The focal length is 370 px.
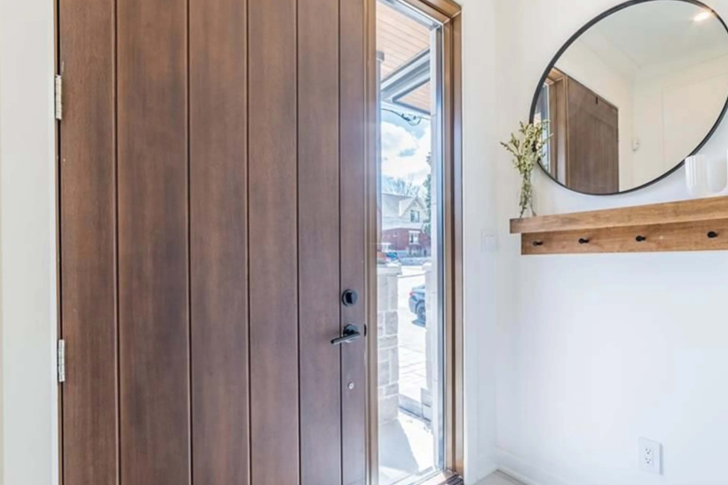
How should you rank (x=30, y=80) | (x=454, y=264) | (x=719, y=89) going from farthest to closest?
(x=454, y=264) → (x=719, y=89) → (x=30, y=80)

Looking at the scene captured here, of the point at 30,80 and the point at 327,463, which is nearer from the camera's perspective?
the point at 30,80

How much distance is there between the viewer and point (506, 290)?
1949mm

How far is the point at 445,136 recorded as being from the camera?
1902mm

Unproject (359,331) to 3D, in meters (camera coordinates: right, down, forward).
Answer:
(-0.01, 0.37, 1.52)

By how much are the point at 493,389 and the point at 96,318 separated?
1.79 metres

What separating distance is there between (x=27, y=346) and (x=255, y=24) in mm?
1142

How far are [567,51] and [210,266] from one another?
5.90 feet

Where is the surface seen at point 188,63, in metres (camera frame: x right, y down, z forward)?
(-0.52, -0.54, 1.24)

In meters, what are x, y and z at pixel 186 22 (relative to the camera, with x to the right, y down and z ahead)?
(-0.52, -0.66, 1.24)

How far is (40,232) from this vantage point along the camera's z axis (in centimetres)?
100

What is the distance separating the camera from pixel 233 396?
126 cm

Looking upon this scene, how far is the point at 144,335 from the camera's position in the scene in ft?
3.70

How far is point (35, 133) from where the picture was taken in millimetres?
1009

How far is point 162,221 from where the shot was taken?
46.1 inches

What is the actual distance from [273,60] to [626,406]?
1942mm

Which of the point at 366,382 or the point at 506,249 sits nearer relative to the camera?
the point at 366,382

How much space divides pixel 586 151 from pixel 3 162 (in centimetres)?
197

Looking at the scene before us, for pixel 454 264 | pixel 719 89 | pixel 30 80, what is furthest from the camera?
pixel 454 264

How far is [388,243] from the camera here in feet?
5.73

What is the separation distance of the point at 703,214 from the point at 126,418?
74.5 inches

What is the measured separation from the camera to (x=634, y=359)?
4.66 ft

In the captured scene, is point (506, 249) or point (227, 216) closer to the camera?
point (227, 216)
